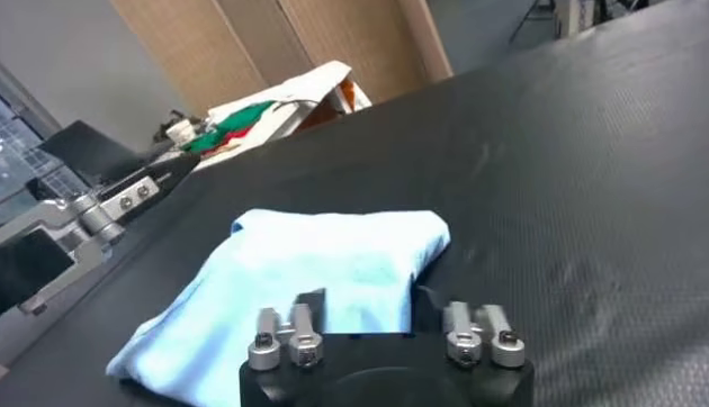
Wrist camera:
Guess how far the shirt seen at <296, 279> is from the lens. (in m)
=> 0.26 m
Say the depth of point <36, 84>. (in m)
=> 3.63 m
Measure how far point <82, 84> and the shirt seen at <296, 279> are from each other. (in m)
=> 4.56 m
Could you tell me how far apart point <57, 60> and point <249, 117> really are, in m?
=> 3.87 m
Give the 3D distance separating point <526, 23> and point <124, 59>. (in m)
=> 3.82 m
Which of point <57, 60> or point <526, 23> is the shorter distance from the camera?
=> point <526, 23>
